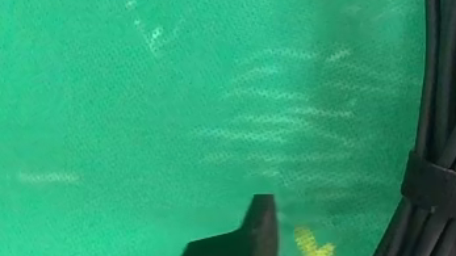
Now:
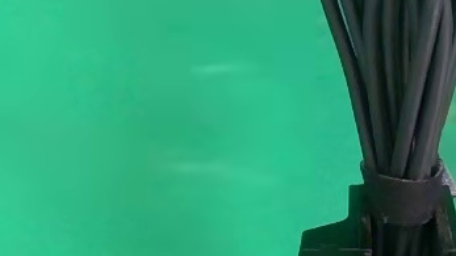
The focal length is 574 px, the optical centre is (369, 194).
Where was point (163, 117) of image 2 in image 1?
out of view
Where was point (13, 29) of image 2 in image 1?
out of view
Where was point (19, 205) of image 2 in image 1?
out of view
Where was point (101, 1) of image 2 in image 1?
out of view
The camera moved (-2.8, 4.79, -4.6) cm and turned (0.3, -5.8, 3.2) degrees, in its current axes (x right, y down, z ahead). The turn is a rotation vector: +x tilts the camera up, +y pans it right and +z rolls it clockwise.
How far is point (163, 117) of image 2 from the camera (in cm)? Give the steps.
Match in image 1: out of view, so can't triangulate
Estimated depth: about 23.7 cm
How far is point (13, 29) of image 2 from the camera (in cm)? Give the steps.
Match in image 1: out of view, so can't triangulate
Estimated depth: about 23.5 cm
